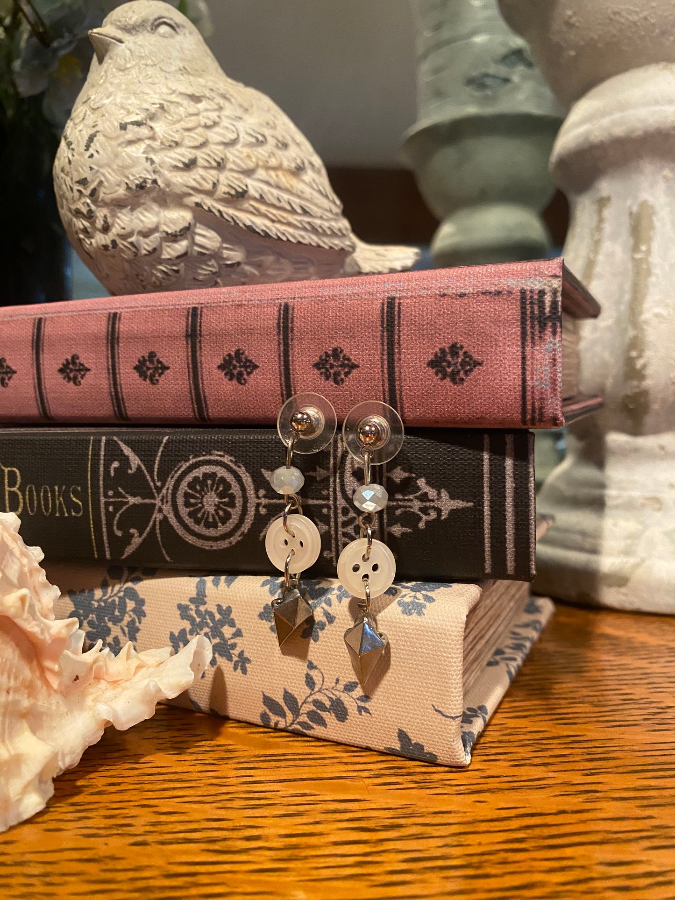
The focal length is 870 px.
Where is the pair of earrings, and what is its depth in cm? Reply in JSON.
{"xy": [302, 533], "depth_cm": 16.5}
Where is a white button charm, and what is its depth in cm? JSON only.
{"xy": [366, 567], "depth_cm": 15.9}
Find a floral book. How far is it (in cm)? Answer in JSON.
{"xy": [313, 662], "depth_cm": 16.7}
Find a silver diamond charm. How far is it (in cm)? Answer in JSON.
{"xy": [365, 647], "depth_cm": 15.7}
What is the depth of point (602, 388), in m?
0.242
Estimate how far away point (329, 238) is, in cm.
21.7
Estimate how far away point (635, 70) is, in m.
0.238
